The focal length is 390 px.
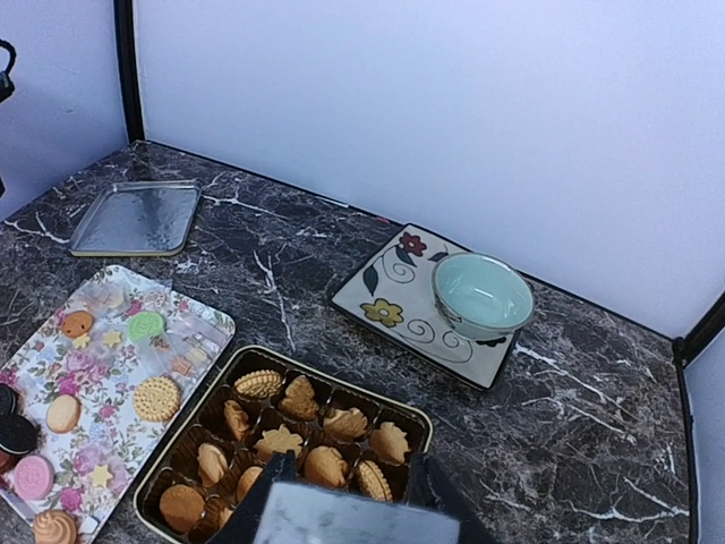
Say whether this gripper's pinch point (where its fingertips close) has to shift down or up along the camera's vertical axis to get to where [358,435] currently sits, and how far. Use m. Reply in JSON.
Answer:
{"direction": "down", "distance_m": 0.081}

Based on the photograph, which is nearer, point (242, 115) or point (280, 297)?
point (280, 297)

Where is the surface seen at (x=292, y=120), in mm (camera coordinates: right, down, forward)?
(-97, -250, 601)

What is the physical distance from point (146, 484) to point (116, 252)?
344 millimetres

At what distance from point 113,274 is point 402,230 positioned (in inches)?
15.77

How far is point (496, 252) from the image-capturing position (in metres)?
0.580

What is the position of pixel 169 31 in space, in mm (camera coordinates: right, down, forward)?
(-346, -458, 581)

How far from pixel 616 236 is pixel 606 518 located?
1.251ft

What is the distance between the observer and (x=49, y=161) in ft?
1.916

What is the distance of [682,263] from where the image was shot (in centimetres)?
43.9

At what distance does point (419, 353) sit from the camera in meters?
0.398

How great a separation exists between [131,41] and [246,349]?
0.721m

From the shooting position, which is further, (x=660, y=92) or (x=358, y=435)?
(x=660, y=92)

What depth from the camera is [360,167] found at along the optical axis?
59.9 cm

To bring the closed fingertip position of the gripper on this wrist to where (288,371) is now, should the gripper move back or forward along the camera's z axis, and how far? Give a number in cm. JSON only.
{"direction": "forward", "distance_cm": 22.9}

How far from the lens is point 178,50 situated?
1.973 feet

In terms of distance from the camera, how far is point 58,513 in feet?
0.700

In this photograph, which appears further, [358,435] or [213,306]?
[213,306]

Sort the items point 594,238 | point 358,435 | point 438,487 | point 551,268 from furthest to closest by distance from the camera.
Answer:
point 551,268 > point 594,238 > point 358,435 > point 438,487

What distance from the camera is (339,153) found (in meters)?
0.600

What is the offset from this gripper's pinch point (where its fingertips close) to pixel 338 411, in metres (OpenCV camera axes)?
(-0.012, 0.063, 0.214)

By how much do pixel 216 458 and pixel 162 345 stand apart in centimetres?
14.9

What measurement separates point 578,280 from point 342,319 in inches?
15.08

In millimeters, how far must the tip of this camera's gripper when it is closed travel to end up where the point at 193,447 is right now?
232

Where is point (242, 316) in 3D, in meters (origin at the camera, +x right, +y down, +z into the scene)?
(-0.123, 0.049, 0.426)

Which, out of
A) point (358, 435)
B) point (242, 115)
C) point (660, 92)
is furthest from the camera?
point (242, 115)

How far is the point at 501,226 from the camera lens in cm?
55.3
